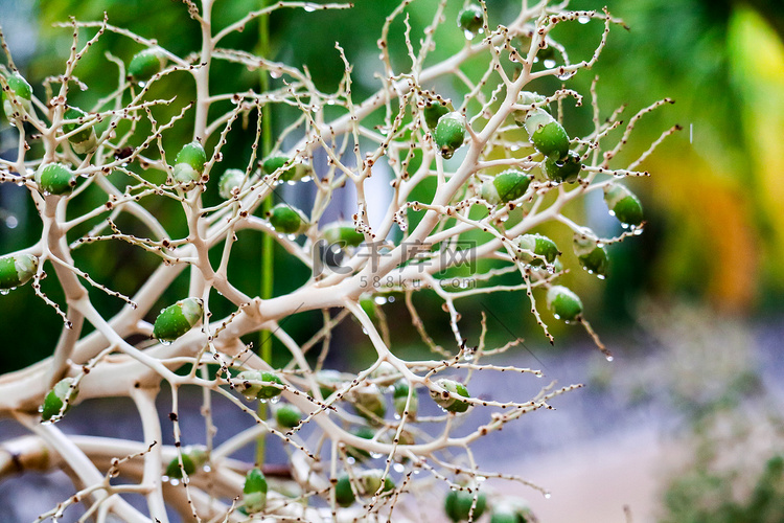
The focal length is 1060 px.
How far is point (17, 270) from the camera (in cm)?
39.8
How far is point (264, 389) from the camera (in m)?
0.402
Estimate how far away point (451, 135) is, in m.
0.371
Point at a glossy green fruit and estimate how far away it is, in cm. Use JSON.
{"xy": [505, 186], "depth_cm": 39.5}
